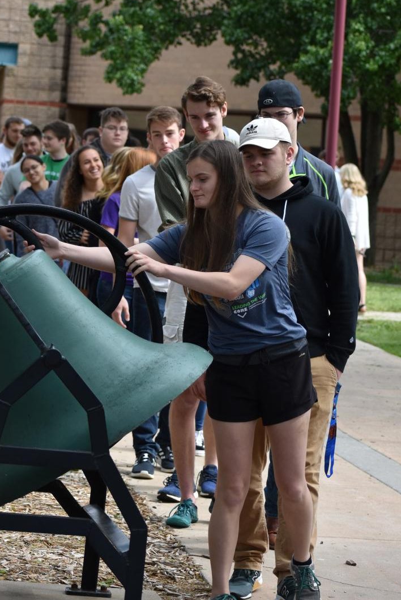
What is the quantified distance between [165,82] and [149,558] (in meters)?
23.6

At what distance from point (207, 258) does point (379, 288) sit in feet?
58.3

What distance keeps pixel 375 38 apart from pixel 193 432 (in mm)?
18969

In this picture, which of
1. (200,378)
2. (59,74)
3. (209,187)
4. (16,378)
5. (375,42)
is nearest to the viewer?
(16,378)

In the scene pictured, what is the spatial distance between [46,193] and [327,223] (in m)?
5.42

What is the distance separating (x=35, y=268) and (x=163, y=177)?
7.42ft

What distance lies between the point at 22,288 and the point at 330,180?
200 centimetres

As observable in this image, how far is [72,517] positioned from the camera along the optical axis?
3.72 m

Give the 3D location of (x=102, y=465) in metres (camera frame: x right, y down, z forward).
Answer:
(-0.28, 0.48, 3.52)

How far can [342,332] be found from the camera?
4739mm

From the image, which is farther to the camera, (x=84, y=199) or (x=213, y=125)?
(x=84, y=199)

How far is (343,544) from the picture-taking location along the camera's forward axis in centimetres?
552

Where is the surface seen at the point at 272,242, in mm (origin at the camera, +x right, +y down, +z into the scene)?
(241, -191, 4112)

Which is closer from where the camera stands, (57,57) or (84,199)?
(84,199)

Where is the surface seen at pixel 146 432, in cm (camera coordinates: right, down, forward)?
(-29, 72, 664)

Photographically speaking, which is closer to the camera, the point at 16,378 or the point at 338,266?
the point at 16,378

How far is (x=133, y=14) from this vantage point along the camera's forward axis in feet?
77.2

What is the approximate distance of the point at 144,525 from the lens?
367 centimetres

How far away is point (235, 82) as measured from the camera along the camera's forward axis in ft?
79.9

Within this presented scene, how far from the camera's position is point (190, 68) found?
2778 cm

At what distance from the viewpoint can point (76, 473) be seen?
671 centimetres

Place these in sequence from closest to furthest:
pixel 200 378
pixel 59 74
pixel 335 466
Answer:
pixel 200 378, pixel 335 466, pixel 59 74

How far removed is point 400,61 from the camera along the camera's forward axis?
23.6 m
